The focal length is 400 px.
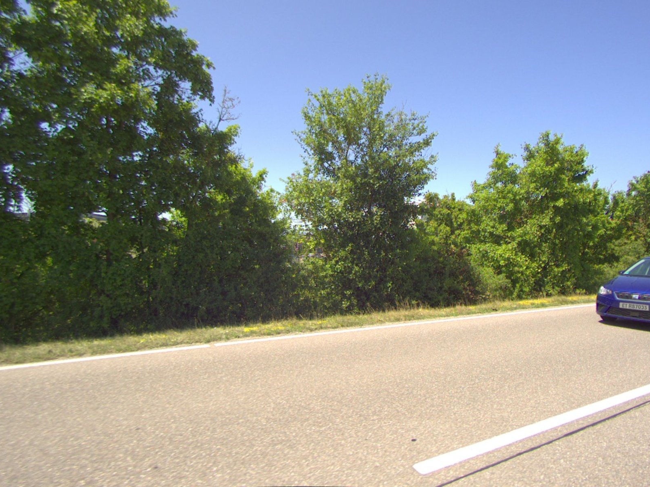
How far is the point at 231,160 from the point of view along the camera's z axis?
354 inches

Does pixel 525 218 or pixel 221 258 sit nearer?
pixel 221 258

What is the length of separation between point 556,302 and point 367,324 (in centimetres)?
657

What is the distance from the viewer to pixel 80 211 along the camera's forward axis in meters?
7.05

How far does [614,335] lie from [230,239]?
24.4ft

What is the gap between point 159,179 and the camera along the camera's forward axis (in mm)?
7498

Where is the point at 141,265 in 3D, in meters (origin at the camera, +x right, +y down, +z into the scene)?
(-3.69, 0.43, 7.88)

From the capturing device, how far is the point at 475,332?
23.4 feet

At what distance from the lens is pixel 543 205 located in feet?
50.3

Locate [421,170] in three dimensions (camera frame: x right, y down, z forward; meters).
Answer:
(2.63, -1.92, 11.10)

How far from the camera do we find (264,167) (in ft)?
40.5

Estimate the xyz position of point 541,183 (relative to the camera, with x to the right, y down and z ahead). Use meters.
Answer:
(8.01, -2.14, 15.27)

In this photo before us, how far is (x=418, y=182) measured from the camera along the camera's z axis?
11090 millimetres

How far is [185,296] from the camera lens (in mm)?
8067

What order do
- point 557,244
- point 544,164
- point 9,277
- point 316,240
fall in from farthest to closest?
point 557,244
point 544,164
point 316,240
point 9,277

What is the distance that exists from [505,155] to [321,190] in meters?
9.52

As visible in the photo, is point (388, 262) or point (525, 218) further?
point (525, 218)

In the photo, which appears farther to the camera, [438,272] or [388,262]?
[438,272]

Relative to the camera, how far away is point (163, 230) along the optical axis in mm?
7998

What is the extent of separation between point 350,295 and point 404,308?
1.59m

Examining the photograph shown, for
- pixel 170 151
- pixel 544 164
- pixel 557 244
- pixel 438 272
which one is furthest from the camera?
pixel 557 244

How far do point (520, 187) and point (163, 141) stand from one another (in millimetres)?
13134

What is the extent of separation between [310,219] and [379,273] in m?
2.33
